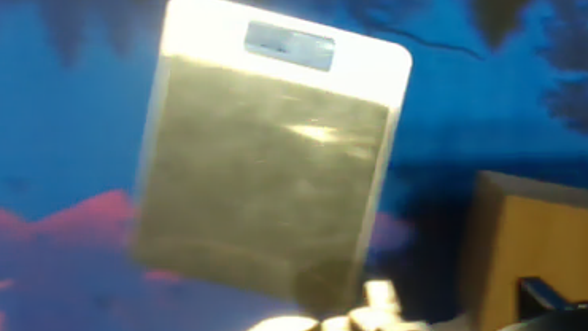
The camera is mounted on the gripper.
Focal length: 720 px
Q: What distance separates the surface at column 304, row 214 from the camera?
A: about 12.9 inches
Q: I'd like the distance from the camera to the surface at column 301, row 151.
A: about 12.7 inches
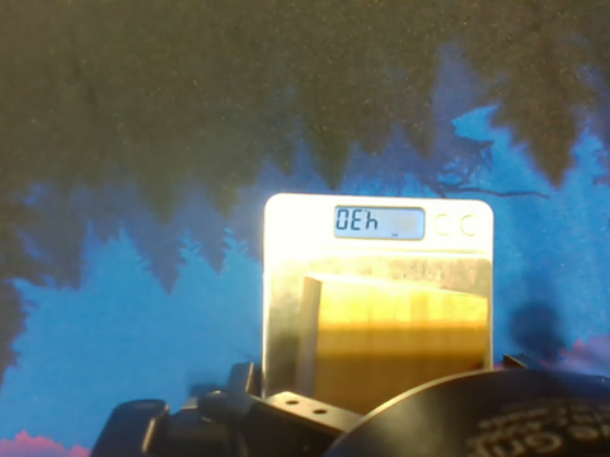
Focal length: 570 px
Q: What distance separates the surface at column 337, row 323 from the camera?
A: about 7.0 inches
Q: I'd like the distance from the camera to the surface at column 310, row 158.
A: about 10.8 inches
